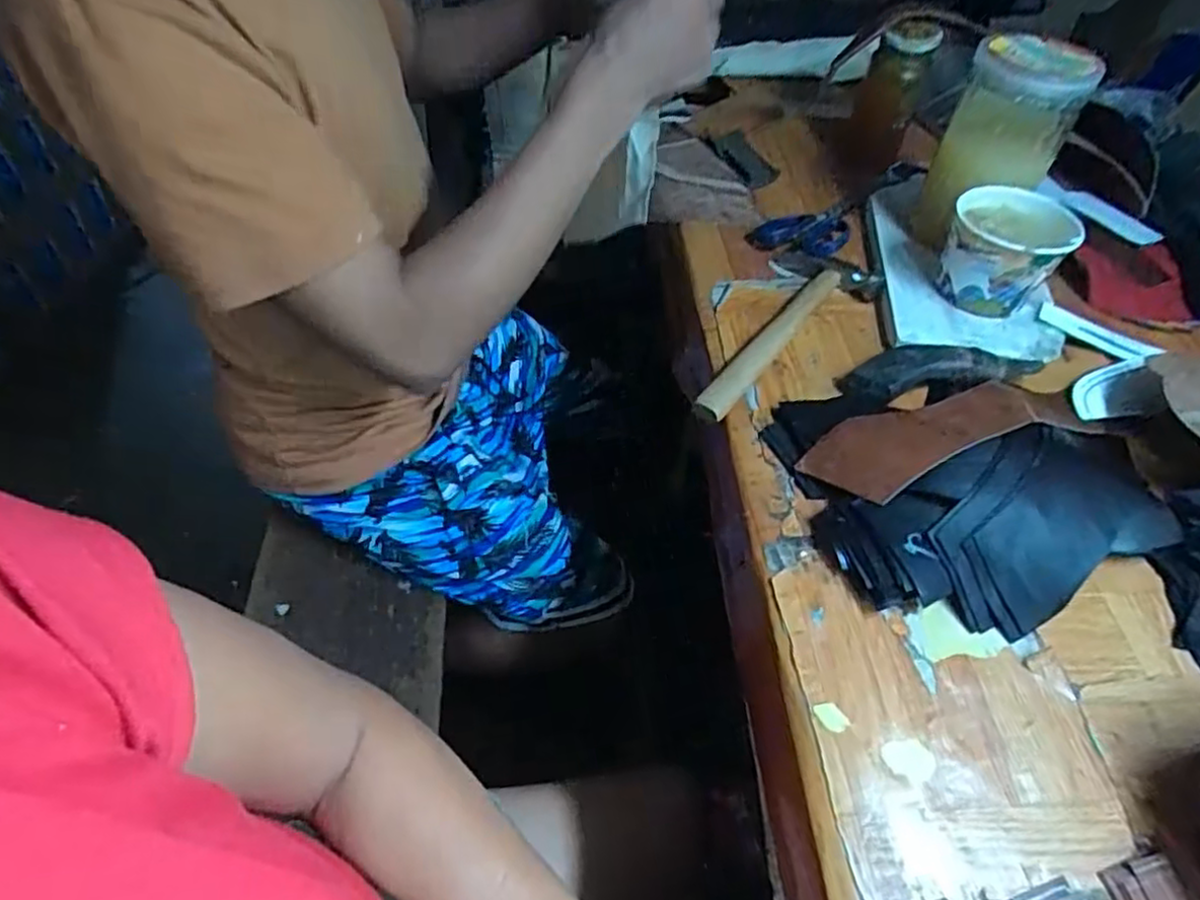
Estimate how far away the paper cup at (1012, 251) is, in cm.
60.6
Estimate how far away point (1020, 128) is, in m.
0.585
